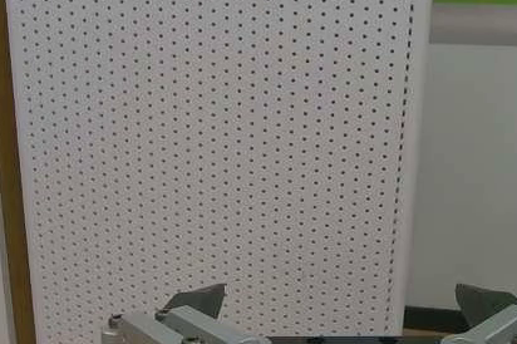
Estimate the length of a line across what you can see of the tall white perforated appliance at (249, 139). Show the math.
Physical span ~ 53.5 cm
Edges: (19, 139), (415, 139)
Span in pixels = 415 - 19 = 396 px
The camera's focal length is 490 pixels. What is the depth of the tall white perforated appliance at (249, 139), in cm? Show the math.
Distance from the camera = focal length * physical span / span in pixels = 490 * 53.5 / 396 = 66.2 cm
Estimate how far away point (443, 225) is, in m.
1.159
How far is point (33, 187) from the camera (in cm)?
68.7
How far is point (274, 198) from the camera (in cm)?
64.8
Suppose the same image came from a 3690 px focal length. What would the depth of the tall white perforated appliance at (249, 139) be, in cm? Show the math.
Distance from the camera = focal length * physical span / span in pixels = 3690 * 53.5 / 396 = 498.5 cm
